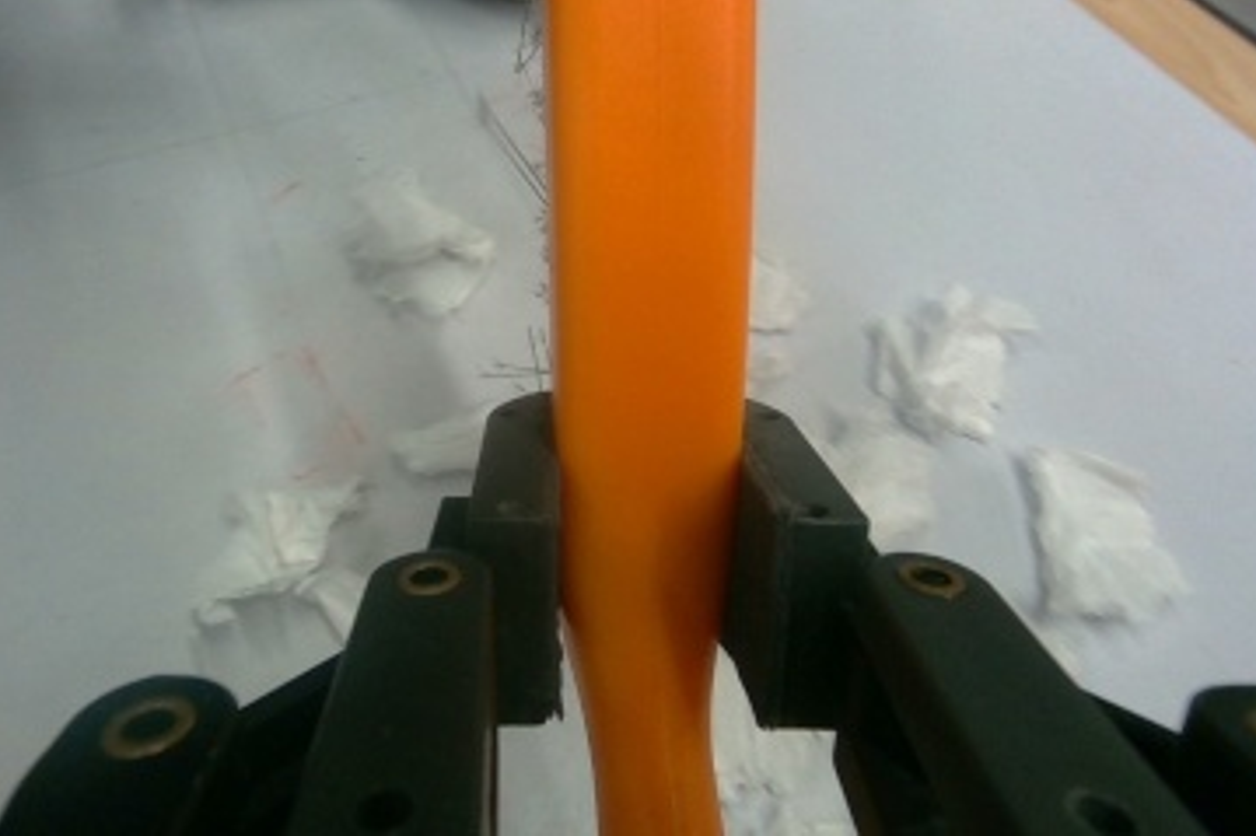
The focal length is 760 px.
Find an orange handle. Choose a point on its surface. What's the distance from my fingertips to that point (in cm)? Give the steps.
Where the fingertips would meet: at (625, 459), depth ≈ 11.2 cm
Orange handle: at (645, 57), depth ≈ 7.7 cm
Ahead = object depth - fingertip depth = 7.7 - 11.2 = -3.5 cm
Right of the fingertips ≈ -0.1 cm
Down from the fingertips ≈ -4.3 cm
Total distance = √(ahead² + right² + down²) = √((-3.5)² + (-0.1)² + (-4.3)²) = 5.5 cm
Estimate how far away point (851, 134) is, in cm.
31.0
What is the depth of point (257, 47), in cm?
32.0
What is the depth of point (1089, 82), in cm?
33.4
